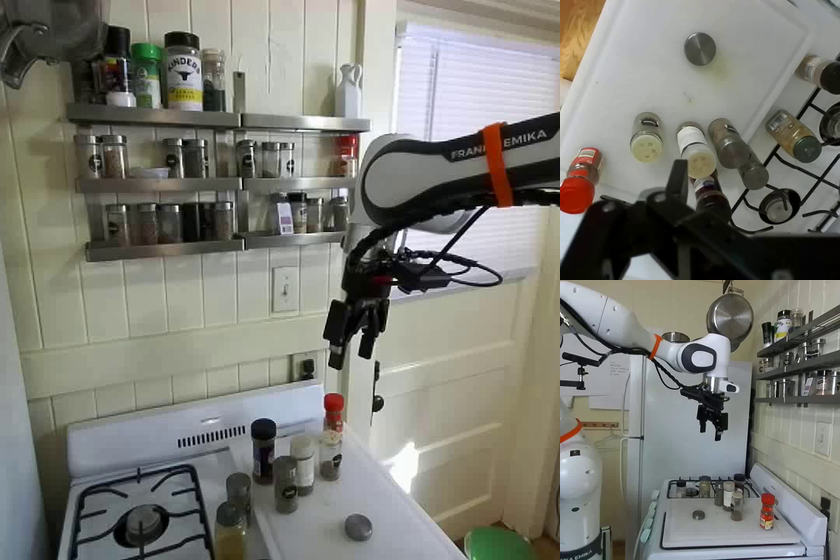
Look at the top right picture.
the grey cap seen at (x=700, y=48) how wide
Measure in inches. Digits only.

1.8

